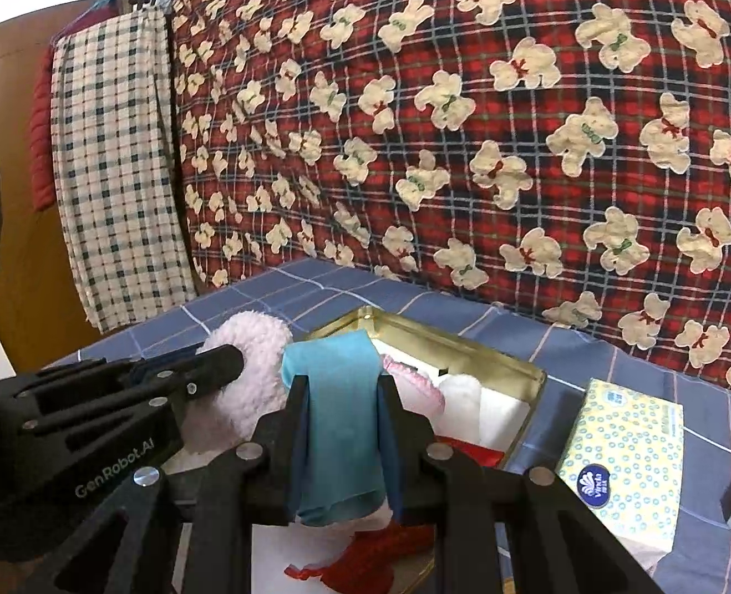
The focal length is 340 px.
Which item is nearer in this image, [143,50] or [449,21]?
[449,21]

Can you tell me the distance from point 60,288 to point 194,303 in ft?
2.31

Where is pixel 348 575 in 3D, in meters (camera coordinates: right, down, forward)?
(-0.006, 0.143, 0.132)

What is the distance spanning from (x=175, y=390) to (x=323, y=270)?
466 millimetres

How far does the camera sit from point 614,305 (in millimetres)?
306

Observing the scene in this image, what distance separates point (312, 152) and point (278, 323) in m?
0.39

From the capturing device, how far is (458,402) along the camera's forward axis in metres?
0.23

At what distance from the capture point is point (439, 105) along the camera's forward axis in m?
0.33

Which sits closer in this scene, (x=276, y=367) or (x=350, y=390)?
(x=350, y=390)

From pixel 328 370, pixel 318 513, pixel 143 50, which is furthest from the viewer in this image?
pixel 143 50

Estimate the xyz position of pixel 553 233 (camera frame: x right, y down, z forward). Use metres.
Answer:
(0.201, -0.067, 0.321)

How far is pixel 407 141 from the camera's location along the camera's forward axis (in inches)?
15.00

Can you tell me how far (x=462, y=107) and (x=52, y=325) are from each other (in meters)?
1.19

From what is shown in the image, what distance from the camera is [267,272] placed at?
0.58m

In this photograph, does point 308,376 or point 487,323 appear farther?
point 487,323

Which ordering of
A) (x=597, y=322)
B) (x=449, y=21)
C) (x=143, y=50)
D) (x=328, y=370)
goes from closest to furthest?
(x=328, y=370) → (x=449, y=21) → (x=597, y=322) → (x=143, y=50)

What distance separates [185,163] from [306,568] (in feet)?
3.13

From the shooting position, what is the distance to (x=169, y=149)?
775 millimetres

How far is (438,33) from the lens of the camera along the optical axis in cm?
28.9

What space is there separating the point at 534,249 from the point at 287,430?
1.123 feet

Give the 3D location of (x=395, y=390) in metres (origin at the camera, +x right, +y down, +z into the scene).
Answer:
(0.010, 0.030, 0.108)

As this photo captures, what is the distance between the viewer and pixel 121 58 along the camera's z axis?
586 mm

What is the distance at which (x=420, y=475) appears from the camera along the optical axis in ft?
0.24
